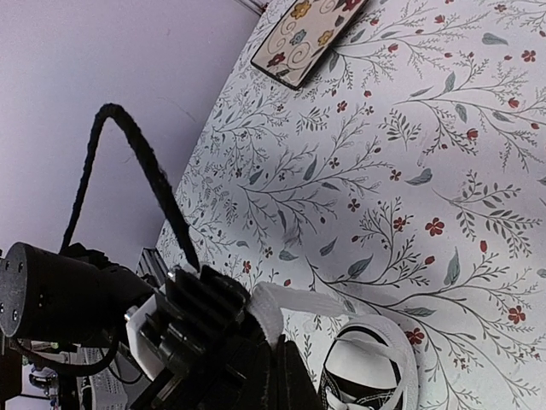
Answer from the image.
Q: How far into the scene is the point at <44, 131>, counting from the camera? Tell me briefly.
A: Maybe 500 mm.
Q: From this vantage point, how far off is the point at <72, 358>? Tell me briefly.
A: About 994 mm.
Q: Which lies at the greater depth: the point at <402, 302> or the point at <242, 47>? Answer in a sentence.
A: That's the point at <242, 47>.
